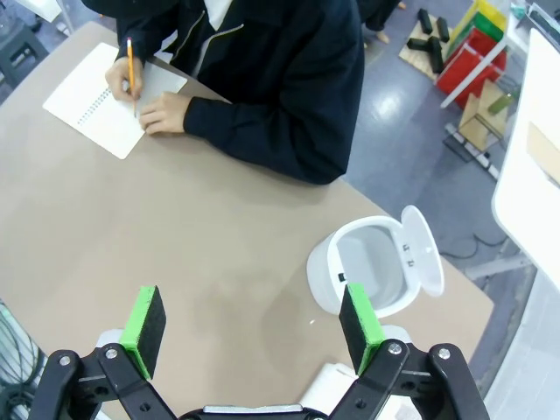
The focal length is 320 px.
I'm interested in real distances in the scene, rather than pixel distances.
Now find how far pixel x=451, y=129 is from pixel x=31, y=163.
203.9 centimeters
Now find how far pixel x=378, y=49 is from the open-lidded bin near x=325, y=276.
194.8 centimeters
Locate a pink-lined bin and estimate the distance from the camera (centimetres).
pink-lined bin not found
